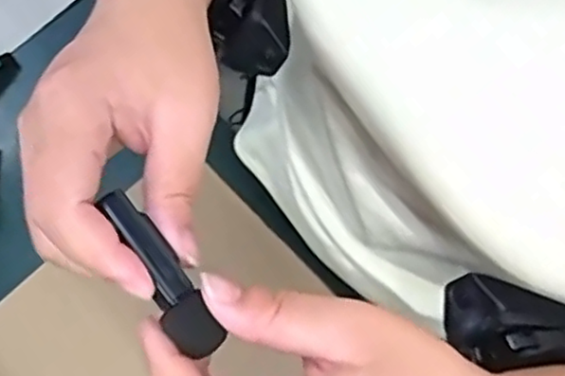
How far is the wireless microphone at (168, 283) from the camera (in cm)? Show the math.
Edges: (105, 194), (211, 355)
Physical span across the line of sight ≈ 6.6 cm
Span in the image = √((211 - 105)² + (355 - 194)²) = 193 px
Focal length ≈ 700 px
Depth = focal length × physical span / span in the image = 700 × 6.6 / 193 = 23.9 cm
